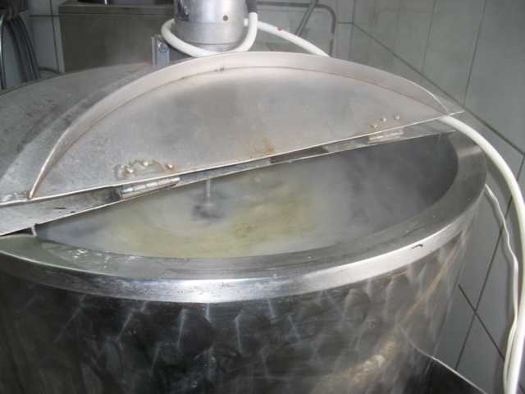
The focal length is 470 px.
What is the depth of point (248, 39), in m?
0.645
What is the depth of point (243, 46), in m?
0.645
